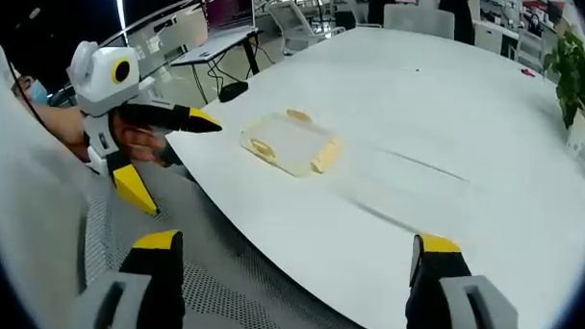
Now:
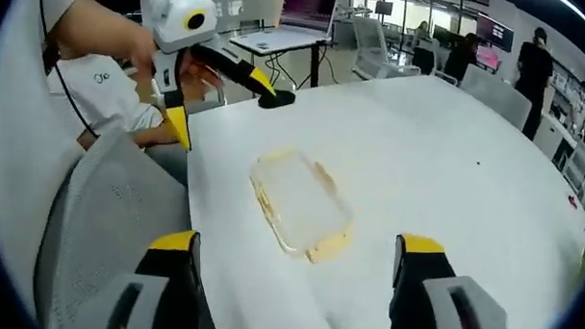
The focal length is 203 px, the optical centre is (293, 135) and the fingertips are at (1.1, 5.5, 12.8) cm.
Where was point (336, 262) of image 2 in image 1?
[338, 163]
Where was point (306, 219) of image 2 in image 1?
[299, 148]
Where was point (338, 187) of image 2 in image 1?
[312, 117]
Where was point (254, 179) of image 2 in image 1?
[245, 145]
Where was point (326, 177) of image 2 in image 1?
[300, 116]
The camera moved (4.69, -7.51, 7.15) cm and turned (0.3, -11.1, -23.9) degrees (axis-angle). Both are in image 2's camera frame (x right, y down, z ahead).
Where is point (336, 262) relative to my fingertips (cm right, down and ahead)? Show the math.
Match in image 1: (338, 163)
Lens distortion: too large to triangulate
Estimated depth ≈ 21.2 cm
Right of the camera ≈ 5.3 cm
Down from the camera ≈ 15.7 cm
From the fingertips = (right, down, depth) − fingertips = (5.3, 15.7, 21.2) − (1.1, 5.5, 12.8) = (4.2, 10.2, 8.4) cm
Is that point where the fingertips would close? no
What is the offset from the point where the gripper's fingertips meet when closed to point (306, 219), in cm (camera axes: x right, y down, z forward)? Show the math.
Match in image 1: (299, 148)
Lens distortion: too large to triangulate
Estimated depth ≈ 26.5 cm
Right of the camera ≈ 1.8 cm
Down from the camera ≈ 11.7 cm
From the fingertips = (right, down, depth) − fingertips = (1.8, 11.7, 26.5) − (1.1, 5.5, 12.8) = (0.7, 6.2, 13.7) cm
Is that point where the fingertips would close? no
